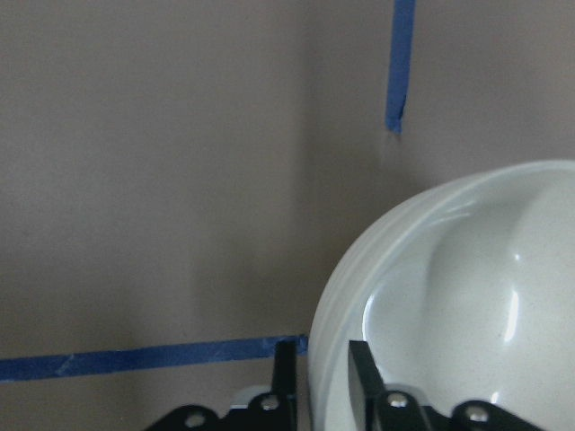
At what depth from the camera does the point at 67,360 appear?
17.0cm

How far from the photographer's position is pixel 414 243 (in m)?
0.19

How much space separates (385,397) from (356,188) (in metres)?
0.10

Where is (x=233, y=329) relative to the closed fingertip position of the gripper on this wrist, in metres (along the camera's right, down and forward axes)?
(-0.038, -0.007, 0.025)

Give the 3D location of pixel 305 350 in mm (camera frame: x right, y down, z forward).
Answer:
(7, 62, 194)

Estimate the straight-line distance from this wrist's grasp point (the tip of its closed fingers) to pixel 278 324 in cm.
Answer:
3.5

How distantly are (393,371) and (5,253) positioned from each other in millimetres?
175

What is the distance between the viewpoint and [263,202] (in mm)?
178

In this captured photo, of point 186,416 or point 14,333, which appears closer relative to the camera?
point 186,416

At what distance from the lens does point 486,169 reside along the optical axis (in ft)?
0.66

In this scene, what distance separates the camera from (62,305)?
16.6 cm

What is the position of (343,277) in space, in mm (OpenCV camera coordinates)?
(22, 25, 173)

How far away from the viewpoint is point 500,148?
0.662 ft

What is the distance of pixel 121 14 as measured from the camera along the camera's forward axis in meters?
0.15

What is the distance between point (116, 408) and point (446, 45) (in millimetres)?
215

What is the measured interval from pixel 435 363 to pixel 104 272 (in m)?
0.16

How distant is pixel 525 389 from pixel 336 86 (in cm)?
18.0

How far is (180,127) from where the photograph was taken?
165 millimetres

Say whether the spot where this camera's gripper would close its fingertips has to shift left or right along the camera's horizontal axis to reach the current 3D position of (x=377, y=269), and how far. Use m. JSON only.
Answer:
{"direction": "right", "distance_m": 0.023}

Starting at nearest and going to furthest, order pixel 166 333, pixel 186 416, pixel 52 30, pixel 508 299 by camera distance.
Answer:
pixel 186 416, pixel 52 30, pixel 166 333, pixel 508 299

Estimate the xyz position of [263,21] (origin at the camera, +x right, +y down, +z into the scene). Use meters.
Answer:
(-0.010, -0.078, 0.166)

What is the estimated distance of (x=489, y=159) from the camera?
0.20m

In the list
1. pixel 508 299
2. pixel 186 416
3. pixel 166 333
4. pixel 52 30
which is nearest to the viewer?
pixel 186 416

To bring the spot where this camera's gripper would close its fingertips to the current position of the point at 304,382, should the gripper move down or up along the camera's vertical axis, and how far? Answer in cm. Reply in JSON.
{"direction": "down", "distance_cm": 2.1}

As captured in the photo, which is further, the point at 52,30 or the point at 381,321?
the point at 381,321

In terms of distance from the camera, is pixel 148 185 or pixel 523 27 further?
pixel 523 27

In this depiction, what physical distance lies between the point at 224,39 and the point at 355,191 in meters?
0.08
